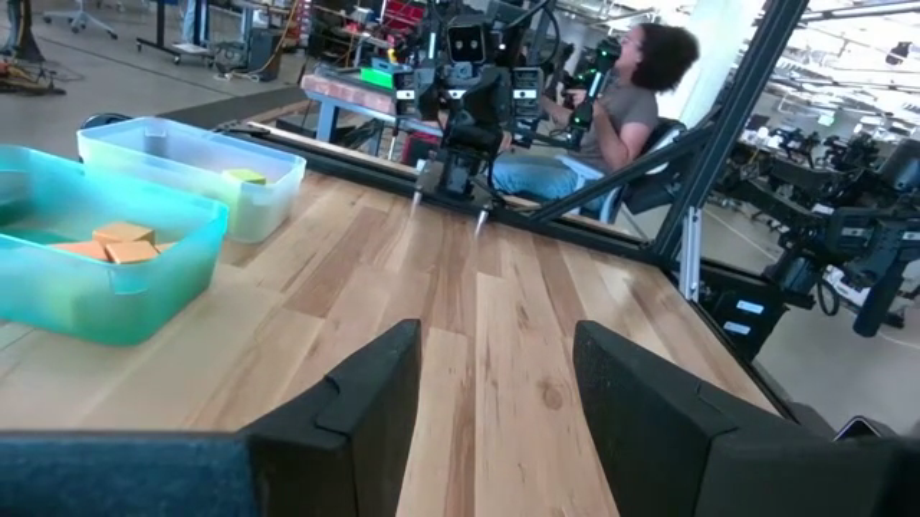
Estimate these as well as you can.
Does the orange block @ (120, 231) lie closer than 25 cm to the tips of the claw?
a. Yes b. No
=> b
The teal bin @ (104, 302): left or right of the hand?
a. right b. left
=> b
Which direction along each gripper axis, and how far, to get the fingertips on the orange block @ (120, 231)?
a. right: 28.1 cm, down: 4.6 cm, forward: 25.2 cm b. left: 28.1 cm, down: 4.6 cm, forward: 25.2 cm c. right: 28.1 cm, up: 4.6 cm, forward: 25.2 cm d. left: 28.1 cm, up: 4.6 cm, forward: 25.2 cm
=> b
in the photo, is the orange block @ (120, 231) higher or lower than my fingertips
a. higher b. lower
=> a
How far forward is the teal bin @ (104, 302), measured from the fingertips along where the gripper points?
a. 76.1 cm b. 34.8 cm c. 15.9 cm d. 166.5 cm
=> c
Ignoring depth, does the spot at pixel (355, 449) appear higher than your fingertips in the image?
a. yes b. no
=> b
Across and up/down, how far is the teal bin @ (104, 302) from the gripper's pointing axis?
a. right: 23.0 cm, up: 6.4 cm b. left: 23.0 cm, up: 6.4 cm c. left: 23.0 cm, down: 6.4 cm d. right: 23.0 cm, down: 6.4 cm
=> c
